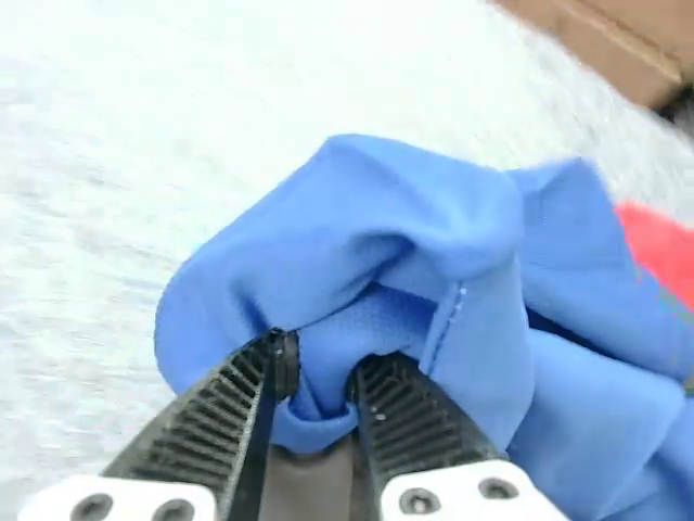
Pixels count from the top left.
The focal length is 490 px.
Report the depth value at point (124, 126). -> ~315 mm
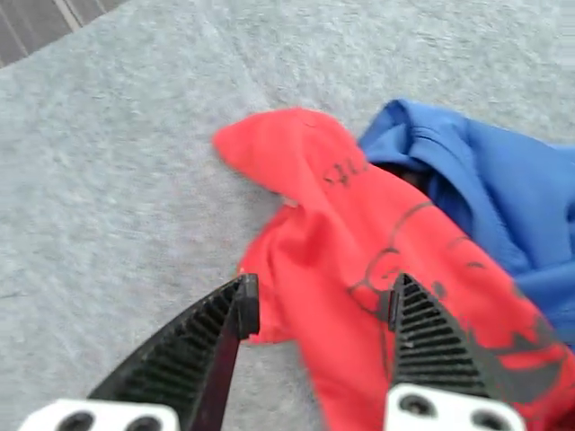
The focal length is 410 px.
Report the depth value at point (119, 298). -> ~282 mm
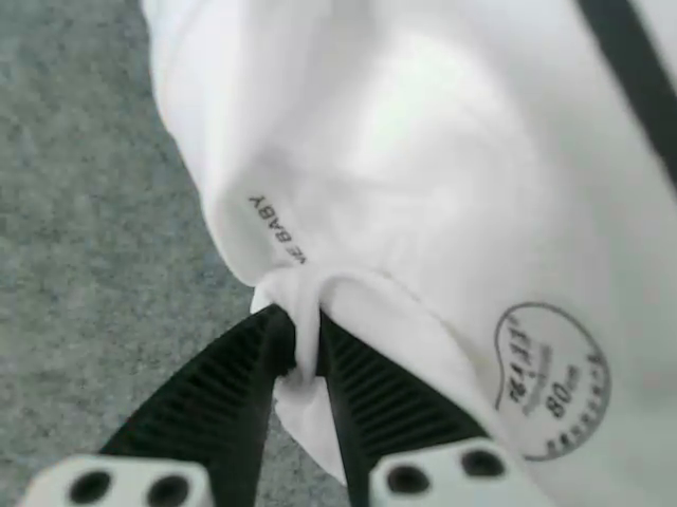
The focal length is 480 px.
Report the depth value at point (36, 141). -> ~102 mm
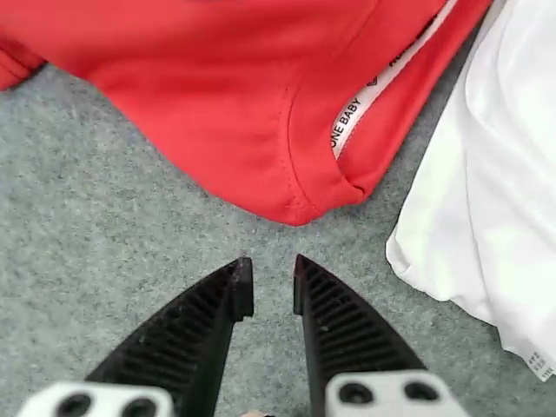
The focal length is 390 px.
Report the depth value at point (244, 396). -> ~215 mm
